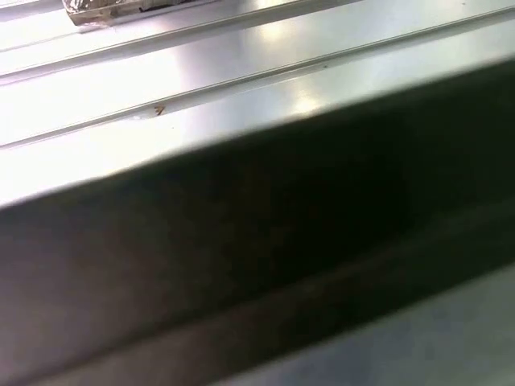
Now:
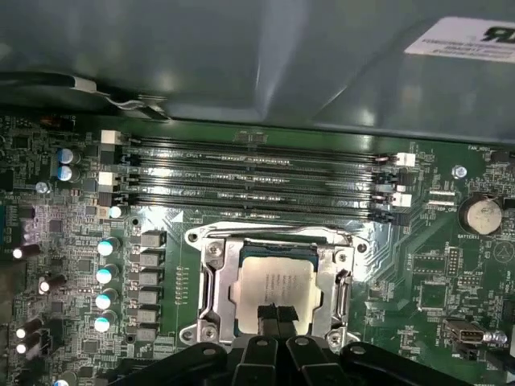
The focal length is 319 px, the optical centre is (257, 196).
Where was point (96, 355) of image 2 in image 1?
out of view
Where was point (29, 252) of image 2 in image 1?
out of view
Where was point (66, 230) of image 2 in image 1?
out of view
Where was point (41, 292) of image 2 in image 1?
out of view
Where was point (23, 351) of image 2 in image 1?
out of view
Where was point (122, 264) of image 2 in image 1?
out of view
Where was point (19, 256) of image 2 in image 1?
out of view
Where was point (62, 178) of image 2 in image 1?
out of view
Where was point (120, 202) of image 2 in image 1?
out of view
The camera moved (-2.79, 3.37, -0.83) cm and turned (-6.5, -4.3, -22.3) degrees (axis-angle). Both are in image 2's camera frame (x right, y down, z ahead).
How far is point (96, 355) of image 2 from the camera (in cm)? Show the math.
Same point in image 1: out of view, so can't triangulate
Depth by eye ≈ 17.9 cm
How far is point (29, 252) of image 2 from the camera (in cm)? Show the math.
Same point in image 1: out of view, so can't triangulate
Depth by eye ≈ 16.8 cm
